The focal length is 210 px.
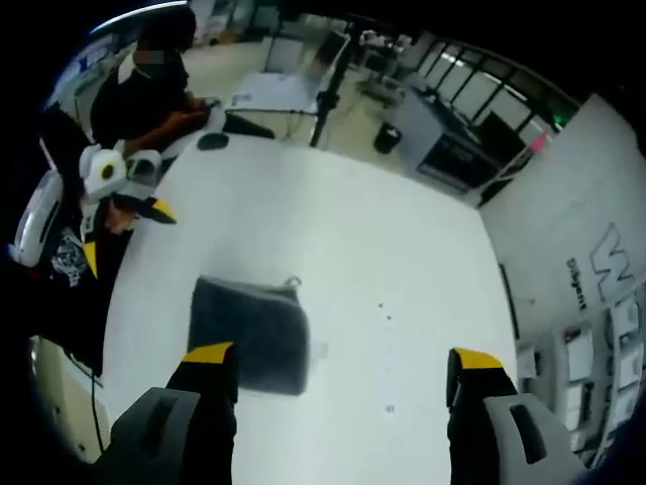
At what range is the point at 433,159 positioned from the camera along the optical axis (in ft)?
6.24

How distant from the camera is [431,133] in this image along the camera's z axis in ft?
5.77

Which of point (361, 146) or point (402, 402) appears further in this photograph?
point (361, 146)

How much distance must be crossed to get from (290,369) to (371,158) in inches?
84.69

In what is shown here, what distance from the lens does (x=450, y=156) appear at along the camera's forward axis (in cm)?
183.4

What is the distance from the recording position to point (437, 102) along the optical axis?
1863 millimetres

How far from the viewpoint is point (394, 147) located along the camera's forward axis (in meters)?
2.14

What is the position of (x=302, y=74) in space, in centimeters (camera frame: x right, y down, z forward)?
(-14.0, -72.5, 64.1)

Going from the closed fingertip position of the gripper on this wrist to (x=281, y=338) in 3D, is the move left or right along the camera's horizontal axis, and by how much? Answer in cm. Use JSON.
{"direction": "left", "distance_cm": 9.6}

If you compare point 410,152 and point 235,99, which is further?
point 410,152

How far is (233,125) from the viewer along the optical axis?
2.644 ft

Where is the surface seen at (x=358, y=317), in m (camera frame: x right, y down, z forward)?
(0.045, 0.132, 0.419)

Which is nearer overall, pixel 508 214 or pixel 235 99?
pixel 235 99

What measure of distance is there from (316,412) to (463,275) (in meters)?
0.57

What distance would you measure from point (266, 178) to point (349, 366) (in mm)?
474

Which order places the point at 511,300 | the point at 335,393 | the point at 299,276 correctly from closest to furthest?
the point at 335,393 → the point at 299,276 → the point at 511,300

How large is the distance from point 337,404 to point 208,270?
0.35 metres

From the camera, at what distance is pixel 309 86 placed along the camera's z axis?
525 mm

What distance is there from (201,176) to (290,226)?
0.912 feet

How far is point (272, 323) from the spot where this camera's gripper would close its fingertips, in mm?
218

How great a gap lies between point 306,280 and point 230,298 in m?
0.16

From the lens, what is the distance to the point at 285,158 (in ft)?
1.85

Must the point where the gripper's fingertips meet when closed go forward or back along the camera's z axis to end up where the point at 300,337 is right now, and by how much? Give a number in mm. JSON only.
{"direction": "forward", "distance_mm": 181}

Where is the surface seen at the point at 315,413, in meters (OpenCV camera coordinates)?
(-0.038, 0.287, 0.301)

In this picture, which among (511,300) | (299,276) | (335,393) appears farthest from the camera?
(511,300)

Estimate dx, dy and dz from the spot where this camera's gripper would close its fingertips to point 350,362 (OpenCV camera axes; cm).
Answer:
(1.5, 15.3, 24.2)

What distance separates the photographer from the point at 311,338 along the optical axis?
1.210 feet
